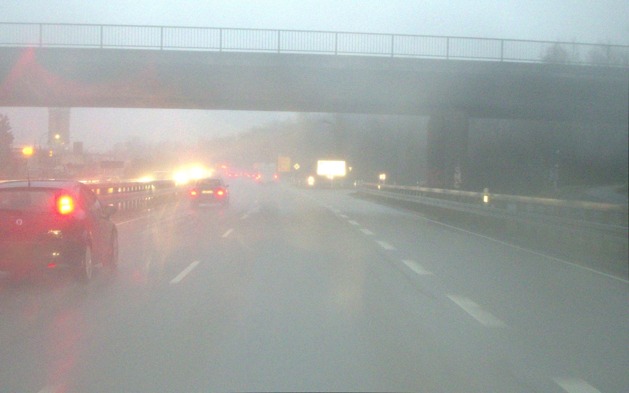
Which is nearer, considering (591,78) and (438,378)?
(438,378)

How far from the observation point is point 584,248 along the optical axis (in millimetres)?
24479

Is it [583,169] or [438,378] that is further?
[583,169]

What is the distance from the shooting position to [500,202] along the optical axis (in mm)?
35144

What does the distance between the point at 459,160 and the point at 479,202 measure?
1599 centimetres

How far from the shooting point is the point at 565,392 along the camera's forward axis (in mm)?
7888

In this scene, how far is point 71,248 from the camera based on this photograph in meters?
13.7

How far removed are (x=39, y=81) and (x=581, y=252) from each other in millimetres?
30268

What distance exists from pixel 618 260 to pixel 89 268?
11.2 metres

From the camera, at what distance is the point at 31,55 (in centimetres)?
4548

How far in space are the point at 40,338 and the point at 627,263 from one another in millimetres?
11315

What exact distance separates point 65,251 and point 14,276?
2.20 feet

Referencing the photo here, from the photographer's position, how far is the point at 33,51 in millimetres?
45420

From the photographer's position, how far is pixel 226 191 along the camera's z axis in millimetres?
50710

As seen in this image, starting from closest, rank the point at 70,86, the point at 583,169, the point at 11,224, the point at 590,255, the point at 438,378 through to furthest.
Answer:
the point at 438,378, the point at 11,224, the point at 590,255, the point at 70,86, the point at 583,169

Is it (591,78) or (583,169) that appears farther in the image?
(583,169)

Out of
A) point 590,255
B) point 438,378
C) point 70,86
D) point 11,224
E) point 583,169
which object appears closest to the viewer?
point 438,378

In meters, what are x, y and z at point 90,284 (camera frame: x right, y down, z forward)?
(-2.72, 1.12, 13.79)

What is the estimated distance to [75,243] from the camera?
45.4 ft

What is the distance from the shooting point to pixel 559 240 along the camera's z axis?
88.0 ft

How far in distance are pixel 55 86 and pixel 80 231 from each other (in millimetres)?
35650

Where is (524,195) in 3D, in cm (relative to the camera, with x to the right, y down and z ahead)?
(661, 10, 3489)

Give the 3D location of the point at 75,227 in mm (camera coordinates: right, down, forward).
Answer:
(-2909, 420, 13785)
